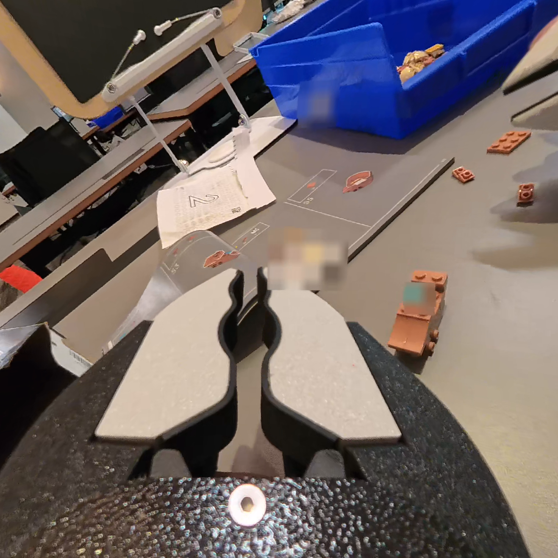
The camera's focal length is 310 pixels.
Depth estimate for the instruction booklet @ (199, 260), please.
~249 mm

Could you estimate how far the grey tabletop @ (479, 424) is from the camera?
~139 mm

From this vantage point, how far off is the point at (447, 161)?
~269 mm

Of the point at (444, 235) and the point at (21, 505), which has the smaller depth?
The point at (21, 505)

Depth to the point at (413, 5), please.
~449 mm

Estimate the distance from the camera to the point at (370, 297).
~209 mm

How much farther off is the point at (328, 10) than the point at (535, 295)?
~320 mm

